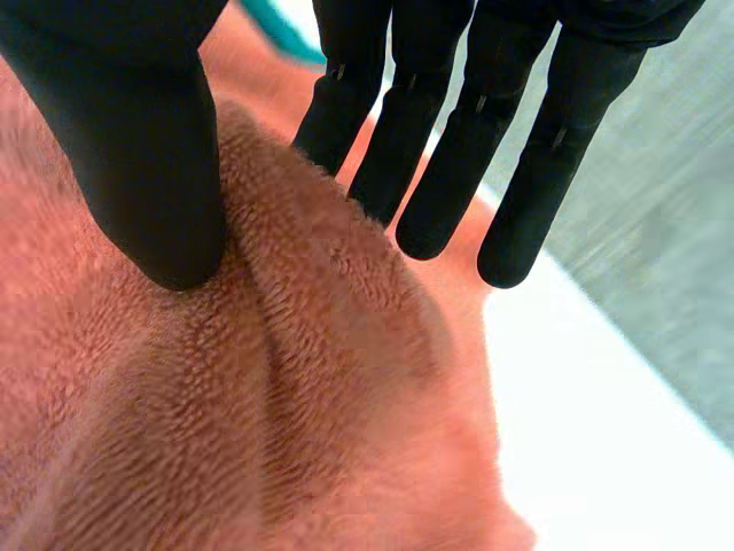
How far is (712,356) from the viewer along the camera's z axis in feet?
1.464

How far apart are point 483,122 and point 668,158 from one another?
0.461 metres

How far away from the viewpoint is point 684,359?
46.3 cm

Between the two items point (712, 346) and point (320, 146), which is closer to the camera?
point (320, 146)

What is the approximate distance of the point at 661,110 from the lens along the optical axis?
479mm

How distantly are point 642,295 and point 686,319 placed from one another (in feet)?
0.152

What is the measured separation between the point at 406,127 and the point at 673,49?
50.3cm

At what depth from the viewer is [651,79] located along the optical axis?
0.485m

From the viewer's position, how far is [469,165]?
12.9 centimetres

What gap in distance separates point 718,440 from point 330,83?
0.506 m

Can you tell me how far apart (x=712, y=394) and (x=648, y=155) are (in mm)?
255

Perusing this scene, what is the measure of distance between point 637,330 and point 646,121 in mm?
229

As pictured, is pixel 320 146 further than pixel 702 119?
No

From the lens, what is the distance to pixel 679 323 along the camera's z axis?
467mm

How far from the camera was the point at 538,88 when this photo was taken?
0.567 m

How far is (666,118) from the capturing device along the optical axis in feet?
1.561

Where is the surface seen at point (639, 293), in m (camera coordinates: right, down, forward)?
(0.305, 0.024, 0.494)

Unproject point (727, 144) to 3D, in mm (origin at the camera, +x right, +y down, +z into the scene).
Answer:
(359, -126, 441)

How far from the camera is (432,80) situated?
0.418 ft

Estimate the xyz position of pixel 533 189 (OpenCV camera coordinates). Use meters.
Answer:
(0.045, -0.022, 0.119)
